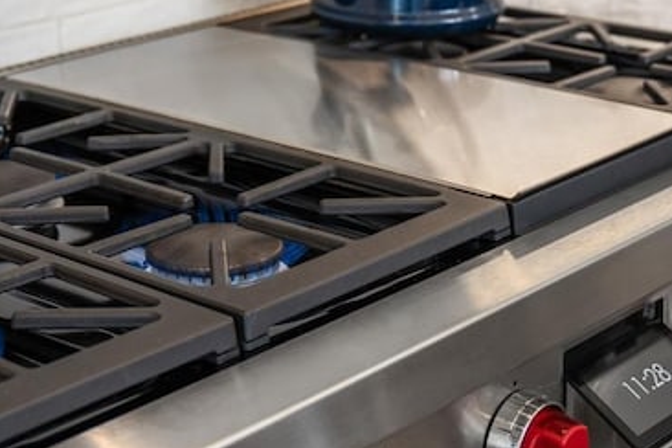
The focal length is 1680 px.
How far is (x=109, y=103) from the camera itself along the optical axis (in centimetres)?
153

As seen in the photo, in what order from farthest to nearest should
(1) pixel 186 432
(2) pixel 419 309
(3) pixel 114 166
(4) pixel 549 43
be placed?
(4) pixel 549 43, (3) pixel 114 166, (2) pixel 419 309, (1) pixel 186 432

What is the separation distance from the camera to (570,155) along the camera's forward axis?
1342 millimetres

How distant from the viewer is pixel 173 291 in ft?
3.50

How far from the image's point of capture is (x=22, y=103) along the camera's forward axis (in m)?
1.57

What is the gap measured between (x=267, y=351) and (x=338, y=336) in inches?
1.9

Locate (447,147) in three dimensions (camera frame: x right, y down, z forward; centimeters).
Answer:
(9, -6, 138)

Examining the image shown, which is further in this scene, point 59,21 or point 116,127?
point 59,21

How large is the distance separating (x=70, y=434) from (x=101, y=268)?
197mm

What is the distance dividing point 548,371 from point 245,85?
20.7 inches

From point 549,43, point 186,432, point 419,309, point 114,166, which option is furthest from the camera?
point 549,43

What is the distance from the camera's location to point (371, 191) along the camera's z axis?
129cm

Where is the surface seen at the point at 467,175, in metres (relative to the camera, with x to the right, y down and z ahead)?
(0.10, -0.04, 1.30)

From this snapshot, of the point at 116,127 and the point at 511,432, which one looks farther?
the point at 116,127

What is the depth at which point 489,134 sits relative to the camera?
1414 mm

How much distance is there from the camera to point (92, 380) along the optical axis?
0.94 metres

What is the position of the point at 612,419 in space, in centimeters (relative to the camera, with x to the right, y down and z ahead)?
(20, 14, 120)

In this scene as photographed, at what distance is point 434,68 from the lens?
1645 millimetres

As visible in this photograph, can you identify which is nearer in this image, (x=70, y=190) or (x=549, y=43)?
(x=70, y=190)

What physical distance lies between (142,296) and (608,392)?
1.21 ft

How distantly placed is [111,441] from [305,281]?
20cm

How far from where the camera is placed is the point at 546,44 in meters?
1.71

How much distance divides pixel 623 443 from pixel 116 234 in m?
0.41
